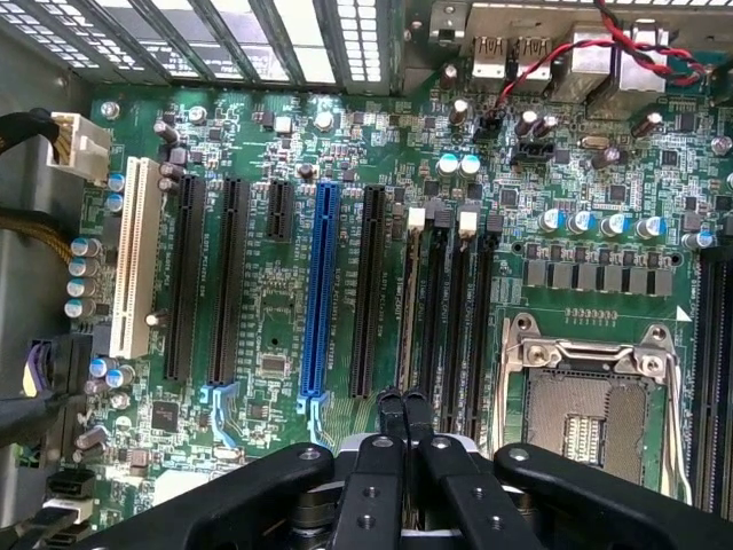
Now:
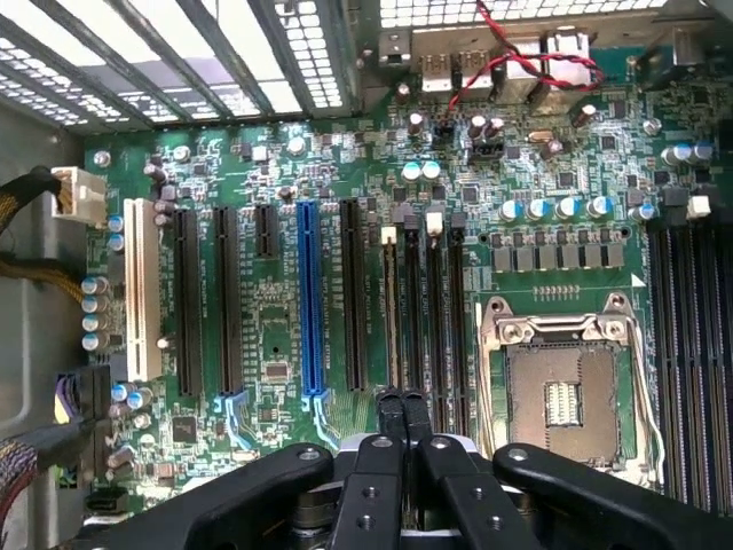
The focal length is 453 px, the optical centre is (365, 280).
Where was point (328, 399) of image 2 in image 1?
[326, 402]
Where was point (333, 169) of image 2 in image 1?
[362, 151]
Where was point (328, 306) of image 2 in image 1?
[338, 301]
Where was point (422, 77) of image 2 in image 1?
[473, 60]
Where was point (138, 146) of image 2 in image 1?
[151, 100]
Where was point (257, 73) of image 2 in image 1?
[292, 36]
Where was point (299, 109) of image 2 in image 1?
[333, 80]
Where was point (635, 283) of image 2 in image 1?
[680, 317]
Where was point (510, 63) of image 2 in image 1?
[578, 53]
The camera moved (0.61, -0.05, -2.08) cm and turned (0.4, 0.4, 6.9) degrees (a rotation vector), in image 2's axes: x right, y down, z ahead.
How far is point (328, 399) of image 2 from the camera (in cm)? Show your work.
Same point in image 1: (326, 402)
Lens distortion: small
Corrected for the turn = (326, 402) rotated by (-0.4, -0.4, -6.9) degrees = (338, 409)
Parallax in x = 338 - 328 = 10 px
Pixels from centre = 338 - 365 = -27 px
Depth = (focal length * move right - pixels from centre * move ahead) / parallax = (453 * 0.61 - (-27) * (-2.08)) / 10 = (276.33 - 56.16) / 10 = 220.17 / 10 = 22.0 cm
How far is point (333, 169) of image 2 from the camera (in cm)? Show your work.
Same point in image 1: (362, 151)
Lens distortion: small
Corrected for the turn = (362, 151) rotated by (-0.4, -0.4, -6.9) degrees = (344, 156)
Parallax in y = 156 - 169 = -13 px
Pixels from centre = 156 - 280 = -124 px
Depth = (focal length * move down - pixels from centre * move ahead) / parallax = (453 * (-0.05) - (-124) * (-2.08)) / (-13) = (-22.65 - 257.92) / (-13) = -280.57 / (-13) = 21.6 cm
